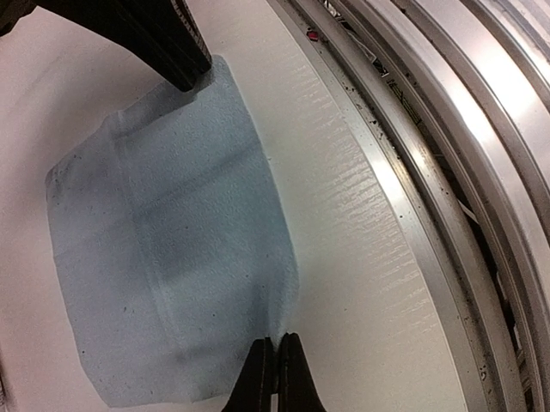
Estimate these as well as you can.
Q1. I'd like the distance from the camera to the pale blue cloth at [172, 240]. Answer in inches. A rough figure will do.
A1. 5 in.

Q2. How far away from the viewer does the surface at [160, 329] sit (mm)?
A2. 111 mm.

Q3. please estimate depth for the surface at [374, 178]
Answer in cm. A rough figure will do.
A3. 10 cm.

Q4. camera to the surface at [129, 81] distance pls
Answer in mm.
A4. 138 mm.

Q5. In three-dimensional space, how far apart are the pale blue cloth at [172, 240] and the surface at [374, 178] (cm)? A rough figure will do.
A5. 8 cm.

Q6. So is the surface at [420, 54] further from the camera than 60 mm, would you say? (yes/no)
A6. Yes.

